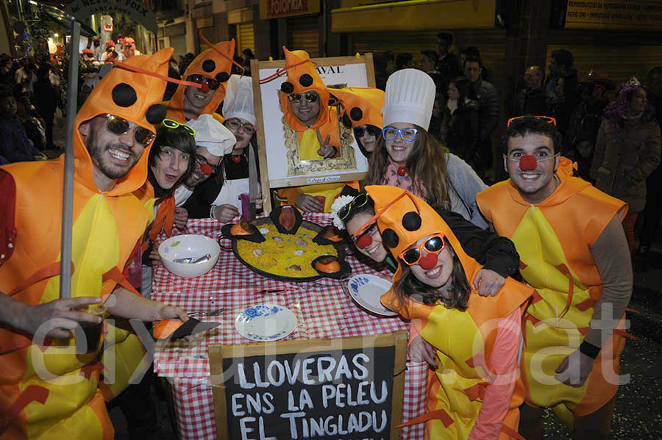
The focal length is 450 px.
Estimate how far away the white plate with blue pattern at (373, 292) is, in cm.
235.7
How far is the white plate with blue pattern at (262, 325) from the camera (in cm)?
207.6
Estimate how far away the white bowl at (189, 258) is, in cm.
263.3
